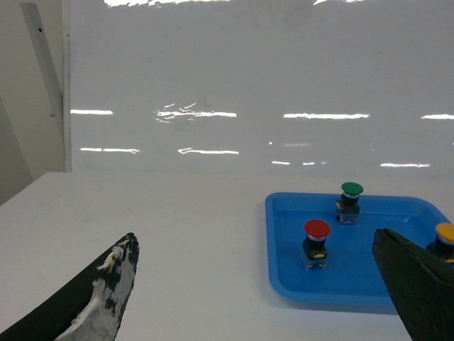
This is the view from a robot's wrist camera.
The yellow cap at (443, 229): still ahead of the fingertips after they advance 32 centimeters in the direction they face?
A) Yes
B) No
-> B
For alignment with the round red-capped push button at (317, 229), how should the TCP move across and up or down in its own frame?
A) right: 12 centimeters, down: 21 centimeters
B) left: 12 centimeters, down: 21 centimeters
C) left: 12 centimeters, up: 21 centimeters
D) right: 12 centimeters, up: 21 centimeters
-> A
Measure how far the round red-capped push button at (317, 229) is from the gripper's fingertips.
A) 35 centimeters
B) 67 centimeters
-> A
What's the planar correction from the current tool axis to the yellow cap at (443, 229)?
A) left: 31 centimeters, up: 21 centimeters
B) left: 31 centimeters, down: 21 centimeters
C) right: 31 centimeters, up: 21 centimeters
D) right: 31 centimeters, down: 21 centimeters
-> D
